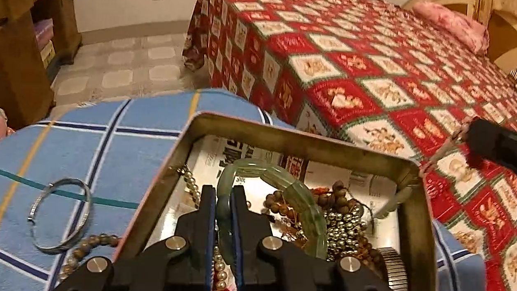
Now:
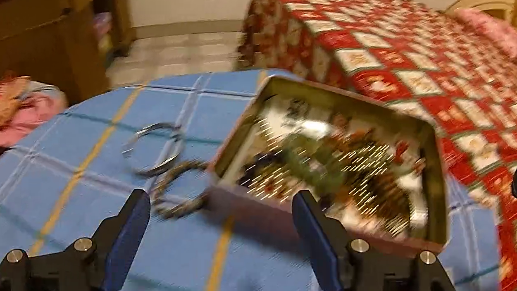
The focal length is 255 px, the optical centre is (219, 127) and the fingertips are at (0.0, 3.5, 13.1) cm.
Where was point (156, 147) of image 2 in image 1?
[63, 212]
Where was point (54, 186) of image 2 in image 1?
out of view
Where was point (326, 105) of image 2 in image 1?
[274, 145]
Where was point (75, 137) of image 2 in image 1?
out of view
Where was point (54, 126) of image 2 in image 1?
out of view
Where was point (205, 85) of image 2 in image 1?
[124, 119]
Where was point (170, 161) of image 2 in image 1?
[77, 233]
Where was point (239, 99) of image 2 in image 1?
[163, 139]
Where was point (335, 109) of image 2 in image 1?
[286, 149]
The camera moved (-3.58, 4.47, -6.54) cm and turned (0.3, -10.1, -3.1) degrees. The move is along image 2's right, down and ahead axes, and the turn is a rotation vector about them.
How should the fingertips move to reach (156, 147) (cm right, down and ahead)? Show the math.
Same point in image 1: (63, 212)
Lens distortion: too large to triangulate
Depth by eye: about 26.1 cm
Right of the camera: about -6.7 cm
Down from the camera: about 2.1 cm
Offset = (right, down, depth) - fingertips = (-6.7, 2.1, 26.1) - (0.0, 3.5, 13.1) = (-6.7, -1.4, 13.0) cm
Between the fingers? no
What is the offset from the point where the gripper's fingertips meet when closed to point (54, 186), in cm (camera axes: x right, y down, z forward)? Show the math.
Same point in image 1: out of view, so can't triangulate
Depth by eye: about 21.3 cm
Right of the camera: about -16.7 cm
Down from the camera: about 6.0 cm
Offset = (right, down, depth) - fingertips = (-16.7, 6.0, 21.3) - (0.0, 3.5, 13.1) = (-16.7, 2.5, 8.2) cm
Between the fingers? no
